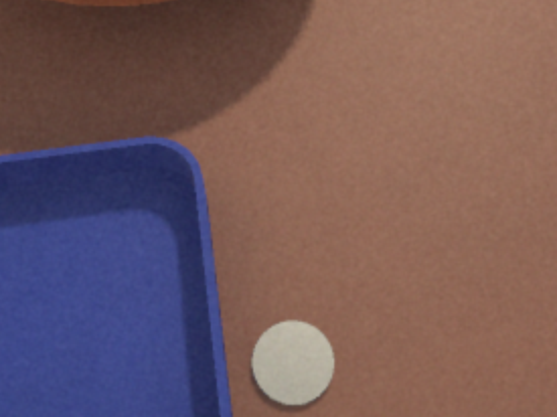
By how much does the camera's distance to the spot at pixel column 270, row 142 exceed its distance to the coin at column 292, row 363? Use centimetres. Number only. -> 3.6
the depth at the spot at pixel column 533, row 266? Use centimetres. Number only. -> 22.9
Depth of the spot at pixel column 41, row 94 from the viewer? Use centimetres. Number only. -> 25.7
